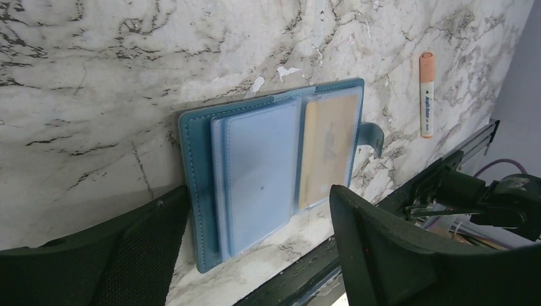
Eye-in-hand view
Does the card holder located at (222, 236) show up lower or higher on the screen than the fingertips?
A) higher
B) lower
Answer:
B
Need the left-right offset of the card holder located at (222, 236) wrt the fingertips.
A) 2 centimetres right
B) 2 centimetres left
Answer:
B
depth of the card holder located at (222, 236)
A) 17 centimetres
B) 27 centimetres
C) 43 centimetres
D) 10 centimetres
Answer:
A
